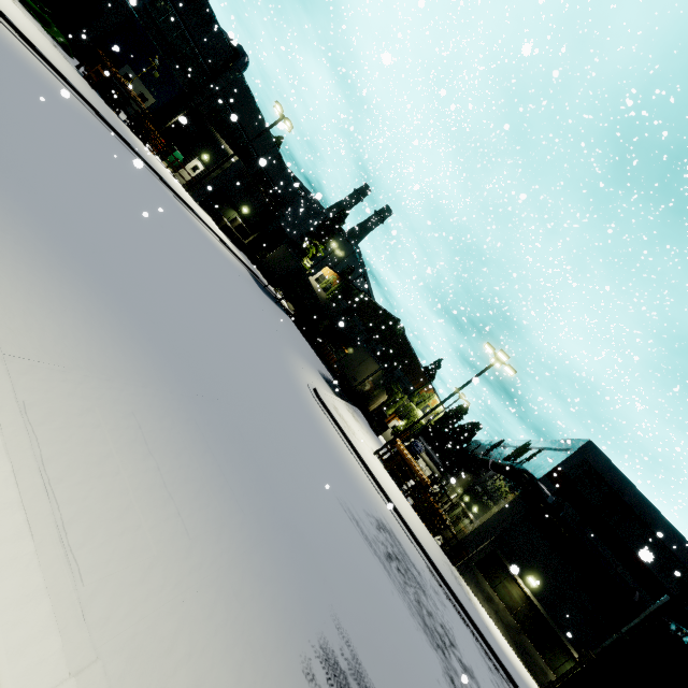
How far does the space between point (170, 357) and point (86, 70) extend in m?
25.6

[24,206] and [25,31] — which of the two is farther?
[25,31]

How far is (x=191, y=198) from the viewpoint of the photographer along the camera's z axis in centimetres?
2786

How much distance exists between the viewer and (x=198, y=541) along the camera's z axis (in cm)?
421

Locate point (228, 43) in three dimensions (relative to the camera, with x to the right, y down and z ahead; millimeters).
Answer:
(-9438, -24538, 28094)

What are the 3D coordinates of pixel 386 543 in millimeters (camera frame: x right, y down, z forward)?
(1426, 6698, 11555)

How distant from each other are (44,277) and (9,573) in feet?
14.3

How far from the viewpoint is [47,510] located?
288 cm

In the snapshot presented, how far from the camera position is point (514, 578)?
19.7 meters

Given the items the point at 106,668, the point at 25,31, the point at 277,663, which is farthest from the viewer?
the point at 25,31

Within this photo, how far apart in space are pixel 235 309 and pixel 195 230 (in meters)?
7.91

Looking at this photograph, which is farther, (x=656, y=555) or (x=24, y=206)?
(x=656, y=555)

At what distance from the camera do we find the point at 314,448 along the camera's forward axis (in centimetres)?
1153

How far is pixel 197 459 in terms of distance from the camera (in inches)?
210

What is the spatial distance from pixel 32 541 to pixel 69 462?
1158 mm

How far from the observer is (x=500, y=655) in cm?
1436

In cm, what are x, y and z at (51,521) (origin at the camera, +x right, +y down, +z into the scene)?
(-242, 147, 284)

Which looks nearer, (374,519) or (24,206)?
(24,206)

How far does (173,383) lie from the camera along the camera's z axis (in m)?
6.25

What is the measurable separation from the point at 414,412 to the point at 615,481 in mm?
21248

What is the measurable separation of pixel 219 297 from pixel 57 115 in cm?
753

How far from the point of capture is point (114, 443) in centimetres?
409

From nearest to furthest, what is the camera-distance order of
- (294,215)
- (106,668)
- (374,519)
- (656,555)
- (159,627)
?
(106,668)
(159,627)
(374,519)
(656,555)
(294,215)
